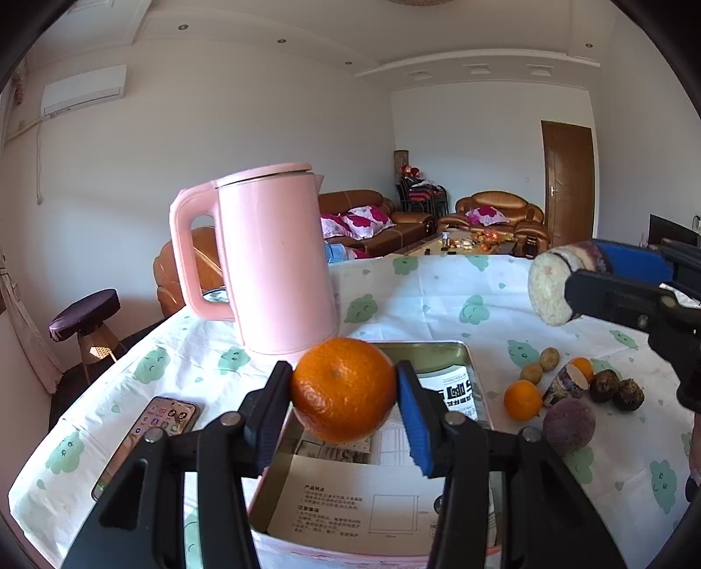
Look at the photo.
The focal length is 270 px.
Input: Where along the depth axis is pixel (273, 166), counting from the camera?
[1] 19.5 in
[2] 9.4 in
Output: 2
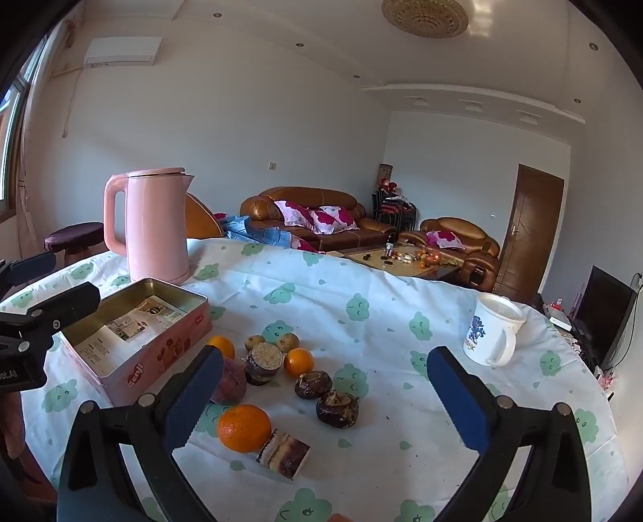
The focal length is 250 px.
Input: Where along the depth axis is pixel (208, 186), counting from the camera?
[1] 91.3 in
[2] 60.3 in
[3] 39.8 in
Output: 1
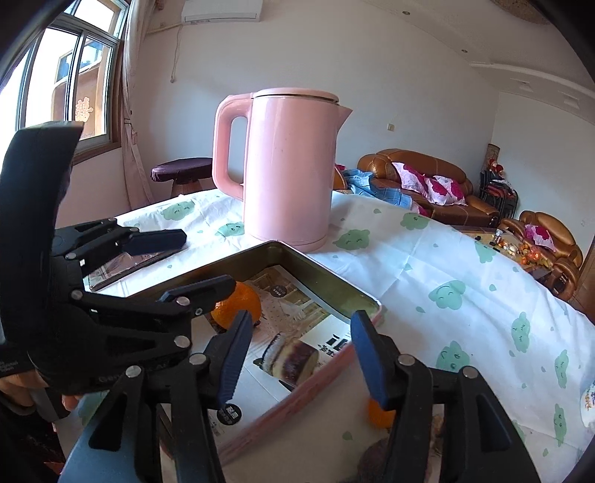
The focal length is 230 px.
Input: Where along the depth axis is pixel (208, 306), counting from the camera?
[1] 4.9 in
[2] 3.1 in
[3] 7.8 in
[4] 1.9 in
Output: 1
